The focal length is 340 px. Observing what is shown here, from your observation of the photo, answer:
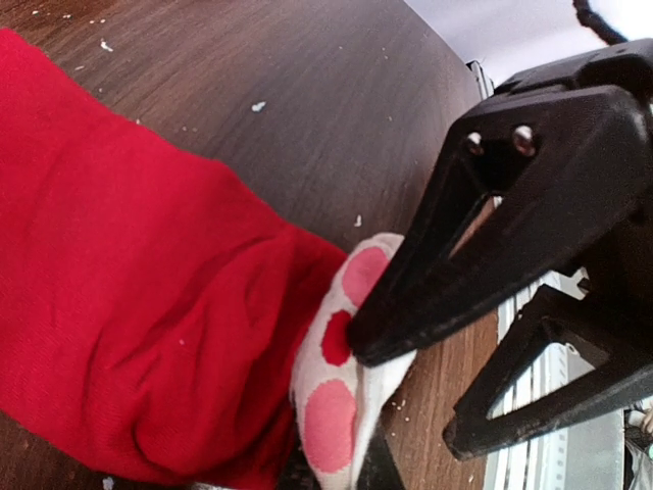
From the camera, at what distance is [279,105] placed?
5.46 inches

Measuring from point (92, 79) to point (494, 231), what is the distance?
0.426ft

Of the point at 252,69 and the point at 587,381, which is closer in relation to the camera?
the point at 587,381

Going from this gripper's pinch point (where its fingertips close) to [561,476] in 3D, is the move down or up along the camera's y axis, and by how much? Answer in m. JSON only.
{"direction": "down", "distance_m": 0.125}

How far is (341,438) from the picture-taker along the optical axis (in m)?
0.065

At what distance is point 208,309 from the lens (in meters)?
0.079

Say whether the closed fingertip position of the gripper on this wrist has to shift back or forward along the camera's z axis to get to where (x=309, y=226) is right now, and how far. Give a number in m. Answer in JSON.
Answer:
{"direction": "forward", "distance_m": 0.032}

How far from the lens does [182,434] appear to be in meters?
0.064

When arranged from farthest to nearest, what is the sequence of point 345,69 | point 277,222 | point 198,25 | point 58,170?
point 345,69 > point 198,25 > point 277,222 > point 58,170

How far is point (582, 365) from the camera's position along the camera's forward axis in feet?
0.947

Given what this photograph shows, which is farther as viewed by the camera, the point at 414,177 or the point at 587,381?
the point at 414,177

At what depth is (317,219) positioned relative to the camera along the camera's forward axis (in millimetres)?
130

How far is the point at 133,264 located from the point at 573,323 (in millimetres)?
140

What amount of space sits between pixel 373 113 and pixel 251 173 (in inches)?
3.90

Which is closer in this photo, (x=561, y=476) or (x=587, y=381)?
(x=587, y=381)

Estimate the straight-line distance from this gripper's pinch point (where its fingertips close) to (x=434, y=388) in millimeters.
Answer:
62

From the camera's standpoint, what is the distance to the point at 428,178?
196 millimetres

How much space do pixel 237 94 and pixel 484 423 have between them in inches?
5.87

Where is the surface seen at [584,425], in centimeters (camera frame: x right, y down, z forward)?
(25.0, 17.1, 25.4)

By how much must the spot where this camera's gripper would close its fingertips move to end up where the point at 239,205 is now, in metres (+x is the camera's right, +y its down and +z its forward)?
(-0.029, -0.066, 0.002)

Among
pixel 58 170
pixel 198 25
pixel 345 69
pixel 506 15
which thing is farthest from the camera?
pixel 506 15

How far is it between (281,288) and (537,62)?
56.4 centimetres

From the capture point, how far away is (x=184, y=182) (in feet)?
0.283

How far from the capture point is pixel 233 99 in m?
0.123

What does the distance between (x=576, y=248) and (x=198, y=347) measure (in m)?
0.085

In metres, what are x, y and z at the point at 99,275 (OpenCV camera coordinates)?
(-0.055, 0.005, 0.067)

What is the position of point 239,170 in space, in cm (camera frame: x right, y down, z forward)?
(-3.4, -2.9, 11.5)
